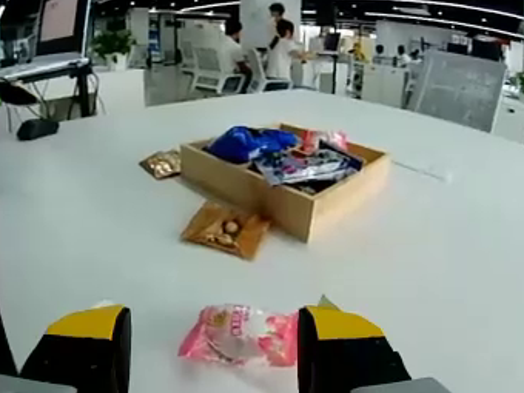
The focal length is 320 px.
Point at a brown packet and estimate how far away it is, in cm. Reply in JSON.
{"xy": [222, 228], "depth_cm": 29.6}
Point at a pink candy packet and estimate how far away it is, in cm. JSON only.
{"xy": [231, 333], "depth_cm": 16.4}
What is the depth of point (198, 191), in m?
0.388
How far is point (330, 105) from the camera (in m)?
0.974
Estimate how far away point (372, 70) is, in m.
5.030
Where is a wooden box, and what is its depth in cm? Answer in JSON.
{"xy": [304, 216], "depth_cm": 28.3}
